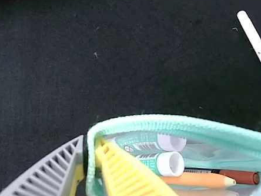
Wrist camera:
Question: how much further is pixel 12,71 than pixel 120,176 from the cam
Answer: 19.0 centimeters

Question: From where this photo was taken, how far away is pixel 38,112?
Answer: 28.3 centimeters

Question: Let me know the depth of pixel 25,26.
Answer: 29.9 centimeters

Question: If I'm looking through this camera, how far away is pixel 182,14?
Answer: 31.8 centimeters

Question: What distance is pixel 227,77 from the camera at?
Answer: 31.0 centimeters

